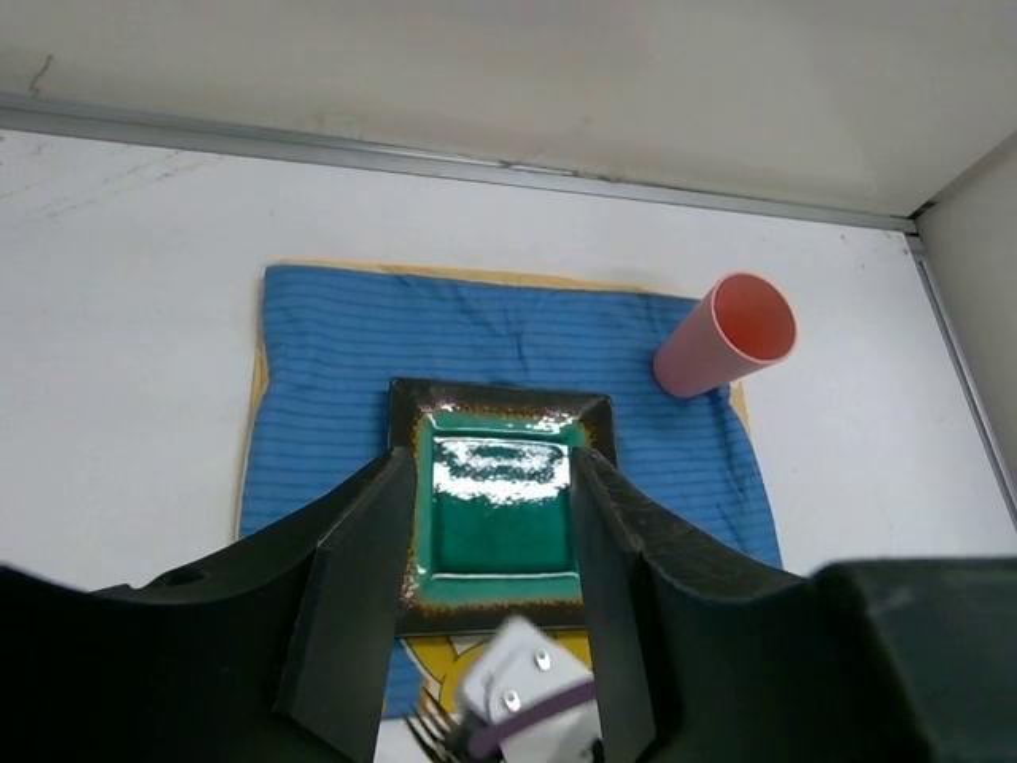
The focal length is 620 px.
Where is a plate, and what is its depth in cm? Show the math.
Pixel: (493, 552)
Edges: (502, 387), (502, 619)
Size in the image = 619 - 387 = 232 px
Real size: about 19.5 cm
Distance from the camera = focal length * real size / size in the image = 620 * 19.5 / 232 = 52.1 cm
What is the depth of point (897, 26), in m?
0.584
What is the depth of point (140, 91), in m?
0.556
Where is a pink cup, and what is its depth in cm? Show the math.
Pixel: (704, 348)
Edges: (653, 359), (788, 304)
Size in the image = sqrt((788 - 653)^2 + (359 - 304)^2) = 146 px
Real size: about 13.3 cm
Distance from the camera = focal length * real size / size in the image = 620 * 13.3 / 146 = 56.5 cm
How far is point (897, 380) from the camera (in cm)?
73.3
